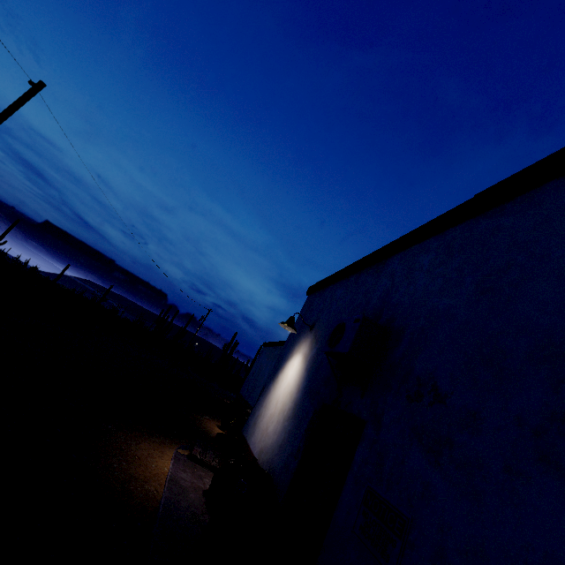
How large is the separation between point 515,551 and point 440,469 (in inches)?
23.6

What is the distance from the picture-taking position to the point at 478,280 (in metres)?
2.75

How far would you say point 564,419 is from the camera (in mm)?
1610

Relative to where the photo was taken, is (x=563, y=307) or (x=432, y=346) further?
(x=432, y=346)

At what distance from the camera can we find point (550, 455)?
5.19 feet

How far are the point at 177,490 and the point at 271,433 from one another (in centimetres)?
175

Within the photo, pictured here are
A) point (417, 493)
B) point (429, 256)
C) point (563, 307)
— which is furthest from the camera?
point (429, 256)

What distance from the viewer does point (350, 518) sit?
259 centimetres

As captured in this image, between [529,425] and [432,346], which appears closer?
[529,425]

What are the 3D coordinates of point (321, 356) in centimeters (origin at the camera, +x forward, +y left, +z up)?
(514, -71, -134)

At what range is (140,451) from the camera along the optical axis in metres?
5.20

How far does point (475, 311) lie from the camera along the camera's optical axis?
2.59 meters

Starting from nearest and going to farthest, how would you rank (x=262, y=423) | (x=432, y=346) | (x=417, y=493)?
(x=417, y=493)
(x=432, y=346)
(x=262, y=423)

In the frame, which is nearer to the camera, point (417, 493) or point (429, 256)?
point (417, 493)

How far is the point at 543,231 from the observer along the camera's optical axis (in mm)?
2396

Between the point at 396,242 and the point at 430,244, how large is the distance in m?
0.82

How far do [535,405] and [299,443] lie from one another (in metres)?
3.16

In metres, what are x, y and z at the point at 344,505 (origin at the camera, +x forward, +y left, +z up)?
(2.74, -0.60, -2.16)

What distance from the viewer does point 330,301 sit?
6324 mm

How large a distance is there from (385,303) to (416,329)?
0.96 m

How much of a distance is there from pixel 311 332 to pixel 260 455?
2.59 m

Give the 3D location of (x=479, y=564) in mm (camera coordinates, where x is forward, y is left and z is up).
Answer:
(1603, -1119, -1600)

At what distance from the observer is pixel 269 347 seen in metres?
16.8
